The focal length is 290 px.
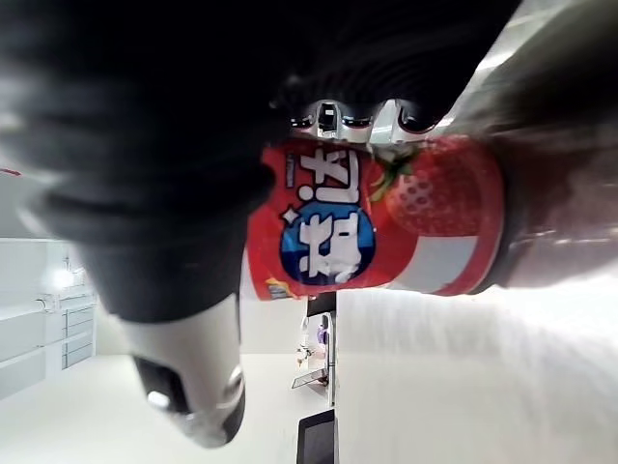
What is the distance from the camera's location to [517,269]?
0.299ft

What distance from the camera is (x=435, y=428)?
148 mm

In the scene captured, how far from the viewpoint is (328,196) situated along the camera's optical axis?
89 millimetres

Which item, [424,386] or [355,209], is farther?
[424,386]

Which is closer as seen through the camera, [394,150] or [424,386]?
[394,150]

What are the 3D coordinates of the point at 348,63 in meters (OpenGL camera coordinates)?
(0.010, 0.038, -0.061)

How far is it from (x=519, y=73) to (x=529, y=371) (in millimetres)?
93

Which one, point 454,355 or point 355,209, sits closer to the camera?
point 355,209

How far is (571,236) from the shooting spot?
0.075m

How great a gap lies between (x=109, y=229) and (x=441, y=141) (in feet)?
0.327

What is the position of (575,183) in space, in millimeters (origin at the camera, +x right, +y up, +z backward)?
(71, 16, -75)

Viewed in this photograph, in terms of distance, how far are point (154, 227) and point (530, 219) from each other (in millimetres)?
99

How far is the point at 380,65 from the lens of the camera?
2.46 inches

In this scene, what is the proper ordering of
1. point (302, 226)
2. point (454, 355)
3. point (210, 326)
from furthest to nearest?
point (454, 355) → point (302, 226) → point (210, 326)

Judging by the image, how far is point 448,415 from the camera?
0.447 feet

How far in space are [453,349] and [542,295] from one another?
60mm

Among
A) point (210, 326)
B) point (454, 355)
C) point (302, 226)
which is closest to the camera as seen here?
point (210, 326)

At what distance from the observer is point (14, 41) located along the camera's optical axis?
0.118 feet

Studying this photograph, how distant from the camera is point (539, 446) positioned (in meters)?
0.082

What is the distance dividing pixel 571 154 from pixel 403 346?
0.540 ft

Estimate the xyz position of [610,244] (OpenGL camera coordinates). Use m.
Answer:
(0.071, 0.000, -0.066)

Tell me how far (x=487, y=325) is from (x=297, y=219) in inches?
3.34

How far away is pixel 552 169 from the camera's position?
3.17 inches
